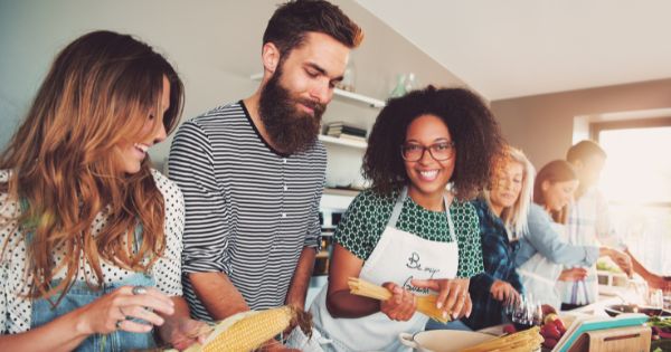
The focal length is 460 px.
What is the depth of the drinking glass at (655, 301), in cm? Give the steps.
Edge pixels: (656, 289), (657, 314)
Actual size: about 11.1 cm
Size in pixels = sqrt((657 - 656)^2 + (314 - 289)^2) = 25 px
Depth = focal length * actual size / size in pixels = 460 * 11.1 / 25 = 204.2 cm
